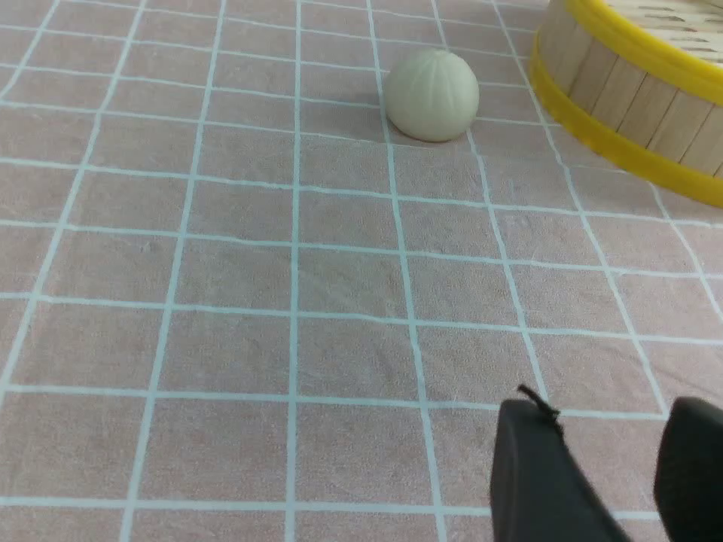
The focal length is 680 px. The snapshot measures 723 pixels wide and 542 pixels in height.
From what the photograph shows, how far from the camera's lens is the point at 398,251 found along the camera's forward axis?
0.311m

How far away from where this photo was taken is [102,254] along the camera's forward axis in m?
0.276

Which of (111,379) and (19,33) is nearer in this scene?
(111,379)

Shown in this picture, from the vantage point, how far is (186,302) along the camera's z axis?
0.266 m

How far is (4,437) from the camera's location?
21.3 cm

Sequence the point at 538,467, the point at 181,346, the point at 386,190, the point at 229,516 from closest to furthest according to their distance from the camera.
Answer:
1. the point at 538,467
2. the point at 229,516
3. the point at 181,346
4. the point at 386,190

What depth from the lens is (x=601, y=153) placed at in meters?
0.393

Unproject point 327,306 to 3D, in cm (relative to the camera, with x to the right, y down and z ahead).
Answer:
(-1.4, 1.4, 27.9)

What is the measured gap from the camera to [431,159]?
37.0 centimetres

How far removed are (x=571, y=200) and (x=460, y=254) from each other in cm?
8.9

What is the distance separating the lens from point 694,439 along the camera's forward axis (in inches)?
4.12

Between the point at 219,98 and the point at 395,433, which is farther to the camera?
the point at 219,98

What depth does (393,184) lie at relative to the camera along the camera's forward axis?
34.7cm

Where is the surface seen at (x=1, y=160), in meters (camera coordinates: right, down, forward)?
(-0.162, -0.050, 0.304)

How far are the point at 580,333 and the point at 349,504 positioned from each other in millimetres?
132

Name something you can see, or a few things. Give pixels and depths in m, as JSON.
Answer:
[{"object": "basket wall", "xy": [669, 121], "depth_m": 0.354}]

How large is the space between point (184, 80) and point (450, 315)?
0.678 feet

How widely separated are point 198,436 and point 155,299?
0.211 feet
